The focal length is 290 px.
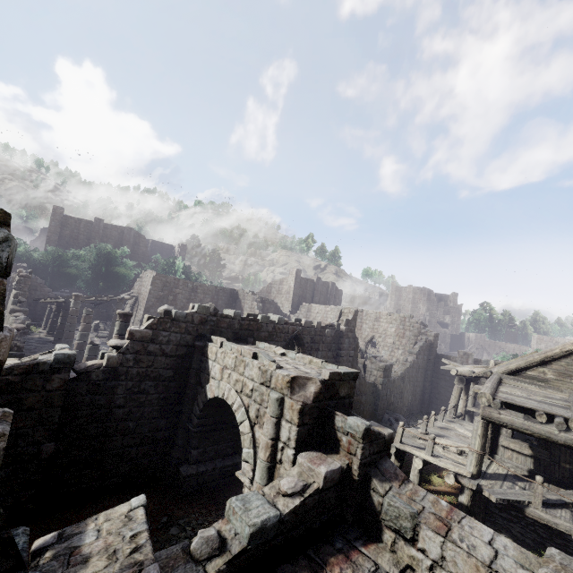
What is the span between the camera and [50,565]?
3.48m

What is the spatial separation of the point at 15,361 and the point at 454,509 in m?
10.9

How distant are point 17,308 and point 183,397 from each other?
13.1 metres

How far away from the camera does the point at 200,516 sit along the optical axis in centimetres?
846

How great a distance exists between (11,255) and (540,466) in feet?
48.7

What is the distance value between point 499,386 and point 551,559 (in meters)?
7.20

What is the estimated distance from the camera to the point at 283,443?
6598mm

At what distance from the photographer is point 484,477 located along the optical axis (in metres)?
9.32

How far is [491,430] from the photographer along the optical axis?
10703 mm

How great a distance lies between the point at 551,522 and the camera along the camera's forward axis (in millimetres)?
7754

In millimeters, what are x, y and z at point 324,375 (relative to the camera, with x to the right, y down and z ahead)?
(938, 2196, 7062)

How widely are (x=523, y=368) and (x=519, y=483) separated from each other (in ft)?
12.8

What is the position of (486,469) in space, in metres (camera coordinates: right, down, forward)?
(6.91, 6.32, 9.89)

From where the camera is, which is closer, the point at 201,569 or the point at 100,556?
the point at 100,556

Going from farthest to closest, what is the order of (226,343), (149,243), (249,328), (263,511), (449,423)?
(149,243)
(449,423)
(249,328)
(226,343)
(263,511)

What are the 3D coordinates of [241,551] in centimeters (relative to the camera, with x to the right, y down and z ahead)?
(-71, 419, 452)

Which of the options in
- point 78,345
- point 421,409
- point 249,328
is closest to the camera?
point 249,328

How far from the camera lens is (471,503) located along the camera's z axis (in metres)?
9.05

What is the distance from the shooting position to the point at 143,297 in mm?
28250

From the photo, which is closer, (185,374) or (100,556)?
(100,556)

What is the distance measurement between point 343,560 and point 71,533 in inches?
175

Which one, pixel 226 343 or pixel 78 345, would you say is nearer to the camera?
pixel 226 343

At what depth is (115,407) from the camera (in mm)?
8789
